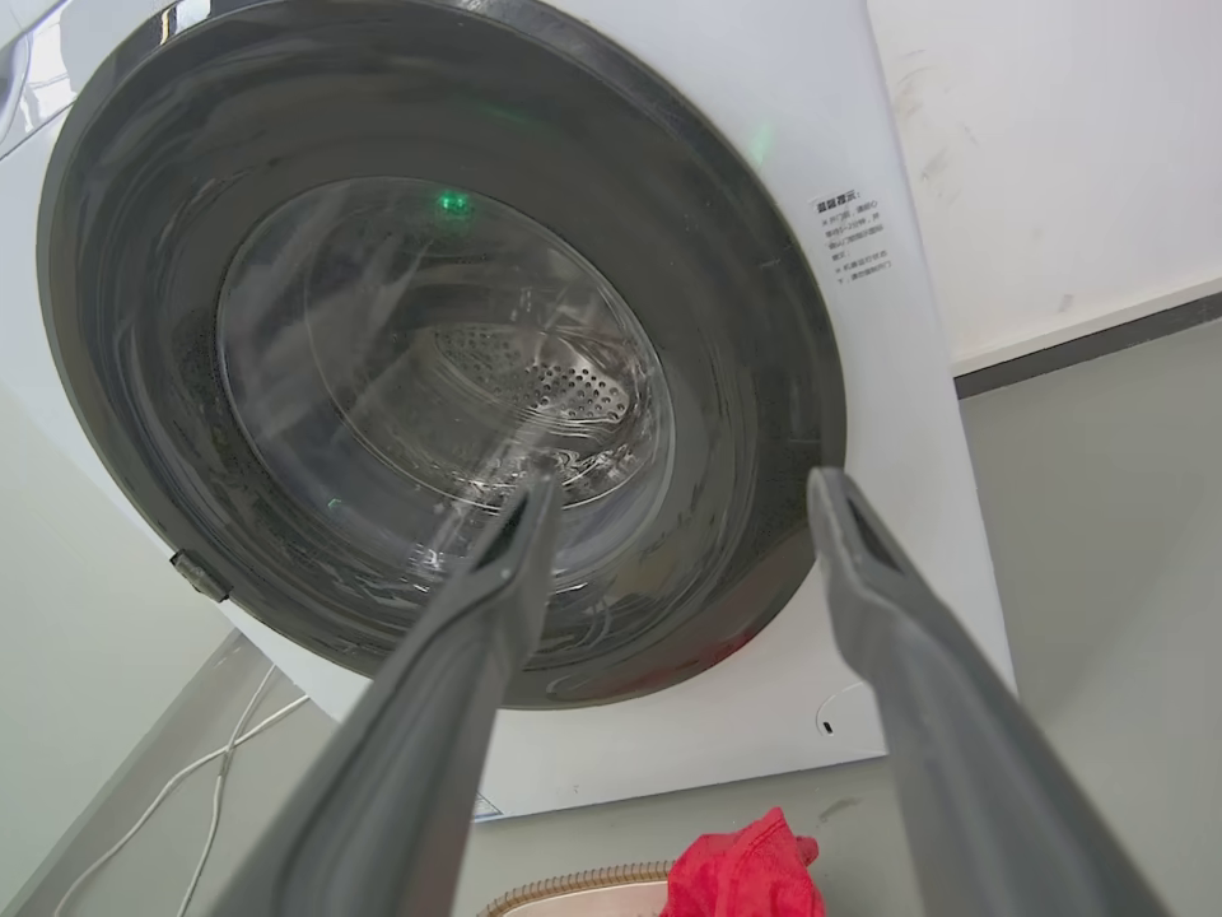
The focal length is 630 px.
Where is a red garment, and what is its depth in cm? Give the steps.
Pixel: (737, 876)
Opposite edges: (677, 862), (812, 862)
Size in the image = 812 - 677 = 135 px
Actual size ≈ 9.2 cm
Depth = focal length * actual size / size in the image = 630 * 9.2 / 135 = 42.9 cm
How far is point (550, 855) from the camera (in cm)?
67.5
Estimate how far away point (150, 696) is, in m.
1.151
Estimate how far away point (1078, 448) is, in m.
0.813
